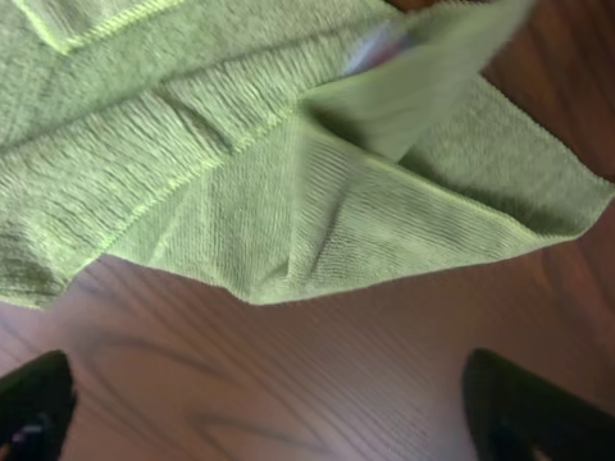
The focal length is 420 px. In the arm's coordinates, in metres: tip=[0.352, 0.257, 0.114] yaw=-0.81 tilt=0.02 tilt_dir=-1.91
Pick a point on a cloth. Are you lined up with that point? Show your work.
Cloth: pixel (160, 138)
Going straight down, the gripper lands at: (260, 195)
Offset right in the image ≈ -0.045 m
Offset up in the image ≈ 0.029 m
Image right, in the arm's axes = (cos(yaw), sin(yaw)) = (cos(-0.81), sin(-0.81)) = (0.689, -0.724)
Image up, in the arm's axes = (-sin(yaw), cos(yaw)) = (0.724, 0.689)
Move = offset right * image right + offset up * image up = -0.045 * (0.689, -0.724) + 0.029 * (0.724, 0.689) = (-0.010, 0.053) m
Target = tip + move = (0.352, 0.257) + (-0.010, 0.053) = (0.342, 0.310) m
Length of the move = sqrt((-0.010)^2 + 0.053^2) = 0.054 m
Lined up (within 0.02 m)? 0.054 >= 0.02, so no
